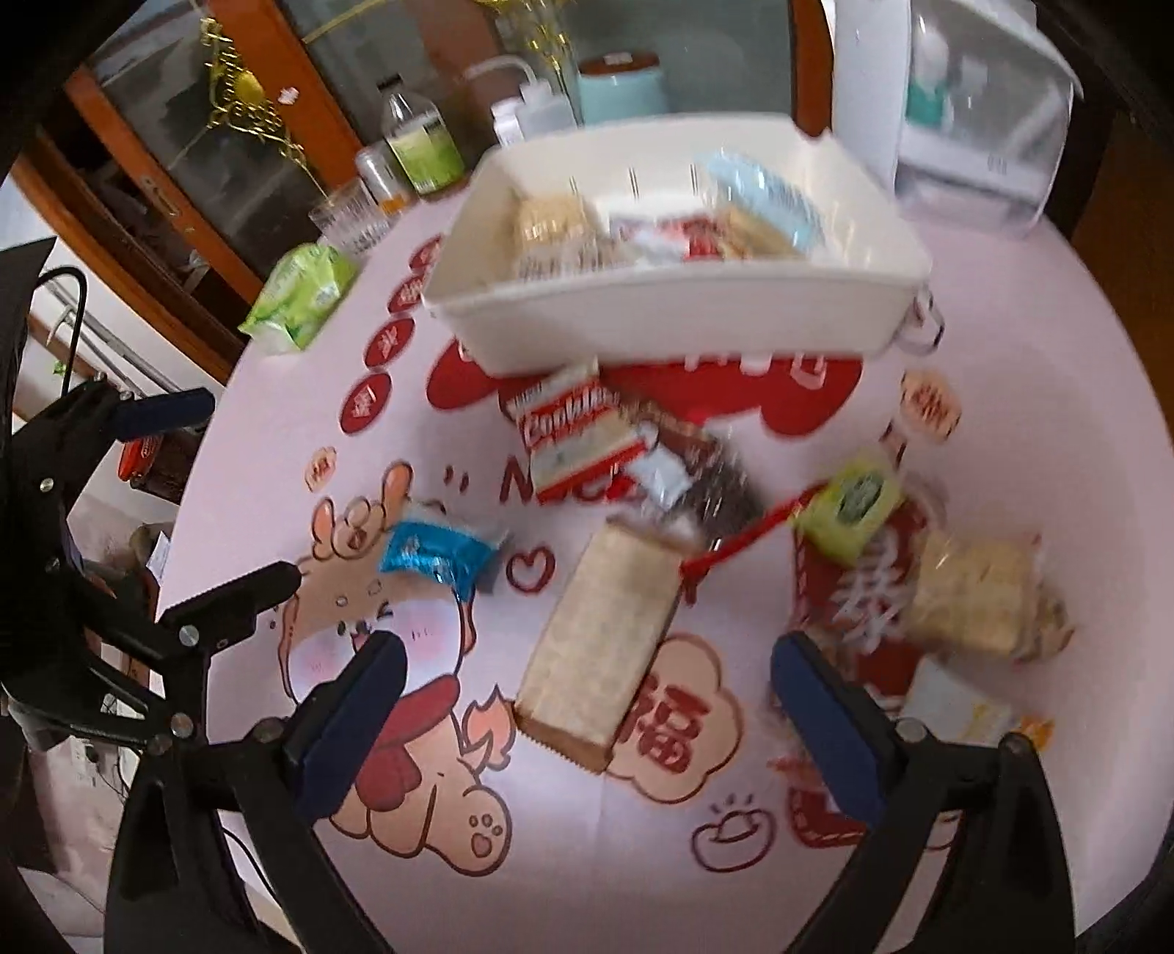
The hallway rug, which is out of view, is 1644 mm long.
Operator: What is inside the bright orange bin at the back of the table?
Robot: The bin is white, not orange; it holds wrapped packets.
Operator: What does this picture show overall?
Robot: A gripper reaches over a pink, cartoon-printed tabletop scattered with wrapped snacks, with a white bin of more packets behind them.
Operator: Tell me the width of the beige wafer pack at (599, 646) in the real world. No need to be exact.
Robot: 6cm wide.
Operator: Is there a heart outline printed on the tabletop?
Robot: Yes, there is.
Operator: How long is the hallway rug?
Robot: 1644 mm
